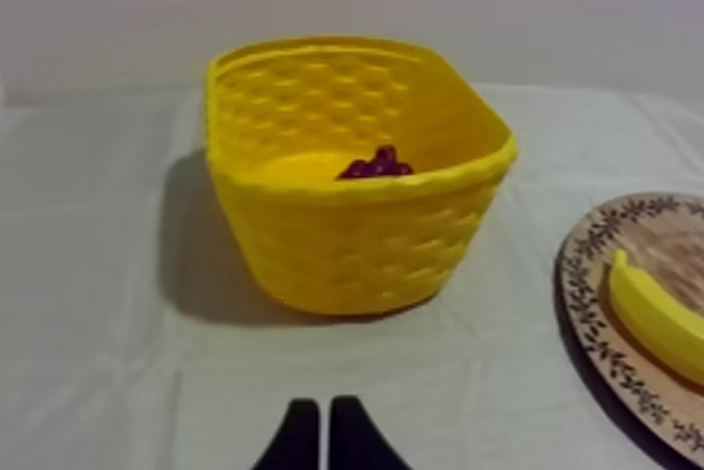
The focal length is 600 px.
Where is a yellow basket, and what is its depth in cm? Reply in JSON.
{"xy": [354, 243], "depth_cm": 33.4}
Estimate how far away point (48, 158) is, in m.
0.558
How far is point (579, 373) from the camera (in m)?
0.356
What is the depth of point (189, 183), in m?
0.517
